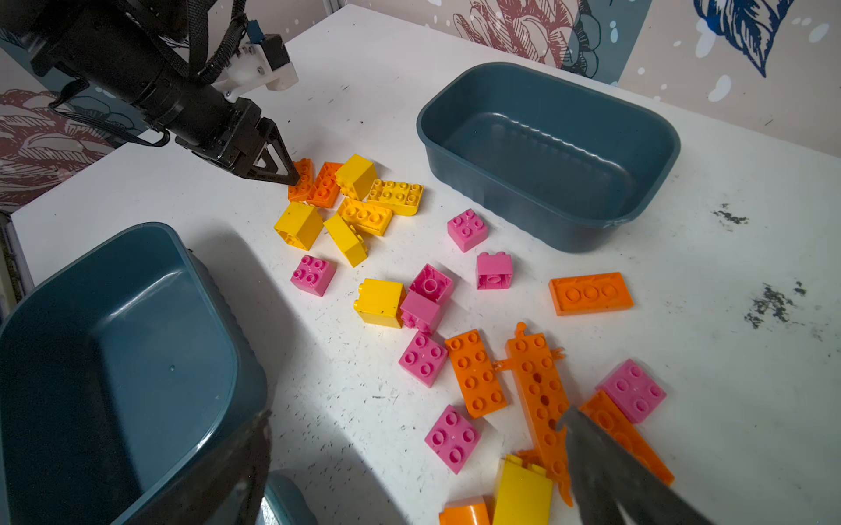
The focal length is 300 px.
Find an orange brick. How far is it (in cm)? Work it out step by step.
Position in the image: (588, 294)
Edge pixels: (552, 298), (627, 290)
Size in pixels = sqrt((627 - 552)^2 + (298 - 290)^2) = 75 px
Actual size: about 6.8 cm
Distance = focal length * actual size / size in pixels = 300 * 6.8 / 75 = 27.2 cm
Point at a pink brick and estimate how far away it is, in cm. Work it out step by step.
Position in the image: (425, 356)
Edge pixels: (406, 348), (440, 370)
Size in pixels = sqrt((440 - 406)^2 + (370 - 348)^2) = 40 px
Actual size: about 3.3 cm
Distance = focal length * actual size / size in pixels = 300 * 3.3 / 40 = 24.8 cm
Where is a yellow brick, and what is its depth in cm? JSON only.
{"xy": [299, 225], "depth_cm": 32.7}
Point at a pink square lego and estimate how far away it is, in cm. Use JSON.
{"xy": [454, 436], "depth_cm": 22.3}
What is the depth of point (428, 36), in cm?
55.5
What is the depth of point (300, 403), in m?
0.266
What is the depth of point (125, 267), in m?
0.318
